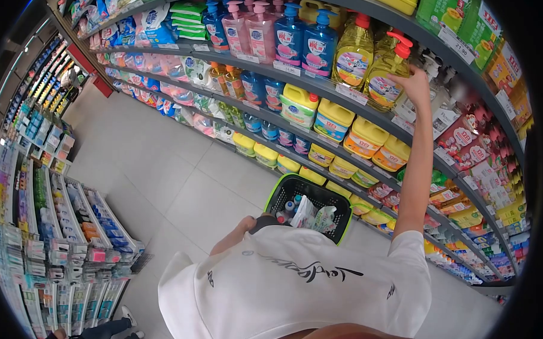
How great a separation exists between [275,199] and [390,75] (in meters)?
1.033

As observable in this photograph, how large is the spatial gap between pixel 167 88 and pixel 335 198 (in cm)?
160.5

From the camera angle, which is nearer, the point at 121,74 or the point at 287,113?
the point at 287,113

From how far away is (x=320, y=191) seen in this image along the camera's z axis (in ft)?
4.321

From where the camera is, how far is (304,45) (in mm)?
448

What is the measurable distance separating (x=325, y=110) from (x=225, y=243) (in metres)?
0.608

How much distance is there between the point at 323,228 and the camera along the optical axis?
3.745 feet

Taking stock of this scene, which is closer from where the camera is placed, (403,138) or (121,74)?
(403,138)

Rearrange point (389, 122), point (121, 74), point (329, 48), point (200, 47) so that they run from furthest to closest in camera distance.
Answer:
1. point (121, 74)
2. point (200, 47)
3. point (389, 122)
4. point (329, 48)

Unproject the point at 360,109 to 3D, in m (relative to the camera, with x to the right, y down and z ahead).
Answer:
(0.286, -0.189, 0.517)

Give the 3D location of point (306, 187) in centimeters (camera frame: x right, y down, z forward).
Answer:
(25.5, 12.8, 130.8)

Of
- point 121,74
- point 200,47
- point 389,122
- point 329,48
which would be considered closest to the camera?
point 329,48

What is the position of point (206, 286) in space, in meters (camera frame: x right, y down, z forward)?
(-0.084, 0.157, 0.198)

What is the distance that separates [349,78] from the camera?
465mm

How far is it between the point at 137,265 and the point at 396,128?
228.2 cm

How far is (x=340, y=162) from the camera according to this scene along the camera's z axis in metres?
0.970

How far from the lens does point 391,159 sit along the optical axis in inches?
25.92

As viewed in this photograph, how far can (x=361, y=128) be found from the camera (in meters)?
0.630

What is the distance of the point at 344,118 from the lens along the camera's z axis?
0.655 m

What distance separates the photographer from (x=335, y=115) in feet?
2.185

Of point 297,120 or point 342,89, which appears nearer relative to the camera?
point 342,89

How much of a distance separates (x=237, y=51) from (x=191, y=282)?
710mm

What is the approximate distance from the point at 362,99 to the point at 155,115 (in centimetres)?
212.4
